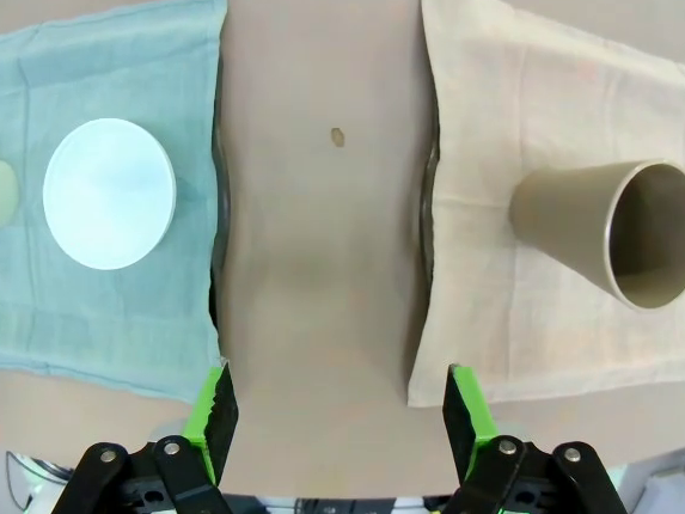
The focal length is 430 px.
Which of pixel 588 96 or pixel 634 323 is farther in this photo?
pixel 634 323

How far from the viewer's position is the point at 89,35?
0.968 ft

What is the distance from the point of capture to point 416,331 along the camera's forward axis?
37.9 cm

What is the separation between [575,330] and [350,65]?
0.315 m

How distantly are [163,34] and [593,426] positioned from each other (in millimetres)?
579

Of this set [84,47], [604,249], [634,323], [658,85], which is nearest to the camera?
[604,249]

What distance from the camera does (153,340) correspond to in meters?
0.354

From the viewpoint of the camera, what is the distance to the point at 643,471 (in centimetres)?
155.6

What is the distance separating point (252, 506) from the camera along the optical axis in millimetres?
568

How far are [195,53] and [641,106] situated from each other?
1.332 feet

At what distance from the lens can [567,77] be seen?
1.069 feet

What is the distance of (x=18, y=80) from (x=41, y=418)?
0.362m

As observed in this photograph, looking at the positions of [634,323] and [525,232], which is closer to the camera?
[525,232]

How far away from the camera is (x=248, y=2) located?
0.319 m

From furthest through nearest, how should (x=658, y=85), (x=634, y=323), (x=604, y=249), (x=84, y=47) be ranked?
(x=634, y=323) → (x=658, y=85) → (x=84, y=47) → (x=604, y=249)

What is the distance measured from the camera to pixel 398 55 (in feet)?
1.093

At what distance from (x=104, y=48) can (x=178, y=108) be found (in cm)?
9.0

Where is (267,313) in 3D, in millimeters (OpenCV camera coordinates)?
(-65, 49, 371)

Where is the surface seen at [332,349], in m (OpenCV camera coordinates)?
(-0.008, 0.082, 0.379)

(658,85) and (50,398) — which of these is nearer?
(658,85)

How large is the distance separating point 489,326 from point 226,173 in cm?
25.4

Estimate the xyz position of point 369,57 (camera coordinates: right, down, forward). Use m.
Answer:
(0.023, -0.163, 0.333)

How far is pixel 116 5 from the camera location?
311mm
